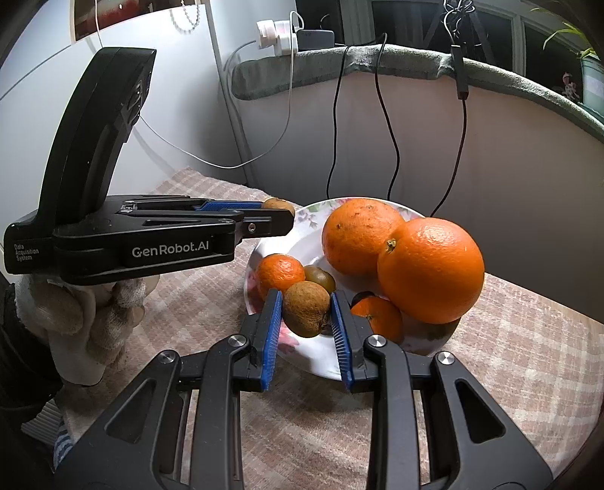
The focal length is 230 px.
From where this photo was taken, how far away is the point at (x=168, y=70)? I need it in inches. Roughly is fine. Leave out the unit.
13
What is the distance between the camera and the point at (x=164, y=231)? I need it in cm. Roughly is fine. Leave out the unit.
7
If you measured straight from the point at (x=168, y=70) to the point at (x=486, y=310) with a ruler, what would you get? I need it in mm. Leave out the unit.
622
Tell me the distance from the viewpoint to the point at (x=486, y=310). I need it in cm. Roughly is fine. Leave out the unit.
15
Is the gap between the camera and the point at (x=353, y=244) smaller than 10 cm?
No
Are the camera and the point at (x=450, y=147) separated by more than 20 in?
No
